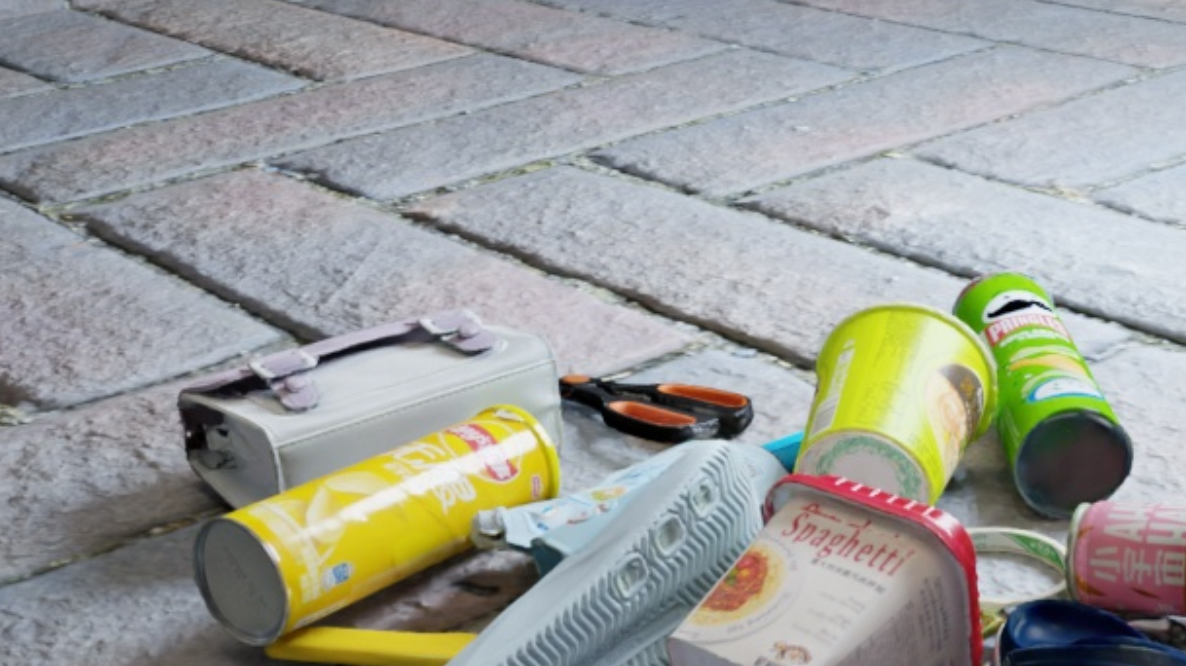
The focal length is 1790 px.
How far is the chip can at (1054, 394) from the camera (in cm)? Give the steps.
Edges: (1007, 272), (1086, 503)
True size across the view ≈ 15.4 cm
Apparent size = √((1086 - 1007)² + (503 - 272)²) = 244 px
Distance = focal length · true size / apparent size = 1790 · 15.4 / 244 = 113.0 cm
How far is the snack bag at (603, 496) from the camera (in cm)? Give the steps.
Edges: (476, 546), (802, 436)
True size across the view ≈ 19.2 cm
Apparent size = √((802 - 476)² + (546 - 436)²) = 344 px
Distance = focal length · true size / apparent size = 1790 · 19.2 / 344 = 99.9 cm
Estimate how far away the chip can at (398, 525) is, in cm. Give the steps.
Edges: (201, 597), (558, 453)
True size across the view ≈ 20.9 cm
Apparent size = √((558 - 201)² + (597 - 453)²) = 385 px
Distance = focal length · true size / apparent size = 1790 · 20.9 / 385 = 97.2 cm
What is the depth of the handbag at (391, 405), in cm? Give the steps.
Edges: (184, 442), (557, 366)
True size across the view ≈ 23.4 cm
Apparent size = √((557 - 184)² + (442 - 366)²) = 381 px
Distance = focal length · true size / apparent size = 1790 · 23.4 / 381 = 109.9 cm
